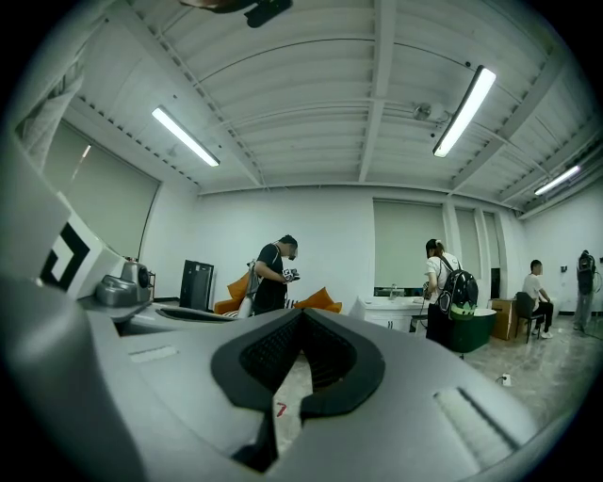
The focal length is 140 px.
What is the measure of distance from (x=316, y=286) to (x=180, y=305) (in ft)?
8.853

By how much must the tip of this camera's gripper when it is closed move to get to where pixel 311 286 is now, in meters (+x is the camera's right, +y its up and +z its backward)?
(0.128, -0.703, -2.068)

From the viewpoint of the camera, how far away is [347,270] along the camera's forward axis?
212.2cm

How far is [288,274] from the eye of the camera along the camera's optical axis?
127.3 centimetres

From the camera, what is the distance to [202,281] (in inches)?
91.36

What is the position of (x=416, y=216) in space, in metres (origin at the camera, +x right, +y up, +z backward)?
(2.073, 0.400, -2.194)

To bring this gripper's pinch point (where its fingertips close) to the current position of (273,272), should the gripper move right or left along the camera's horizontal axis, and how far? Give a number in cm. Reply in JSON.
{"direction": "left", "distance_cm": 27.2}

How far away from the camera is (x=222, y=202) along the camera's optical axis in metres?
2.911

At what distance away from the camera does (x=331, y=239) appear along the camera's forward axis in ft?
7.473

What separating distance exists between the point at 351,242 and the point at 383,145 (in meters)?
1.509

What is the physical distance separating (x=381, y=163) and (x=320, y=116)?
119.5 centimetres

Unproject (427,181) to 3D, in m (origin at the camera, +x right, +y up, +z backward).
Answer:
(2.229, 1.041, -1.988)

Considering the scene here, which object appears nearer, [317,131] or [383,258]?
[317,131]

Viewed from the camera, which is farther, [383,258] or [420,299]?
[383,258]

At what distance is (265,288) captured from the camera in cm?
133.5

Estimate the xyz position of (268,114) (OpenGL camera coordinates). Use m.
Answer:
(-0.419, 1.463, -1.330)

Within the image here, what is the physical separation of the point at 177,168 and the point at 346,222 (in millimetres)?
3678

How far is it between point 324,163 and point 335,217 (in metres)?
0.926

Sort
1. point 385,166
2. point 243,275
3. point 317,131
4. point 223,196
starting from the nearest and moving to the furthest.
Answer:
point 317,131
point 385,166
point 243,275
point 223,196

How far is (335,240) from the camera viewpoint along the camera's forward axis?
89.01 inches

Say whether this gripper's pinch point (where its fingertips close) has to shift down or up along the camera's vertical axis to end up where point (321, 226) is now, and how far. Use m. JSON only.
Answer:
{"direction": "up", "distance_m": 0.261}

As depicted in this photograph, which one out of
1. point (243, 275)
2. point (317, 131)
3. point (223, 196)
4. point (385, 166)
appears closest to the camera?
point (317, 131)

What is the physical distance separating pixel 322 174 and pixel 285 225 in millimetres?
1121

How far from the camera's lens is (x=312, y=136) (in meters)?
1.656

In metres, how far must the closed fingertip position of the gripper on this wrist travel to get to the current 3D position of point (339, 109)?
1.905

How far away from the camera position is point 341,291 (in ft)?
6.790
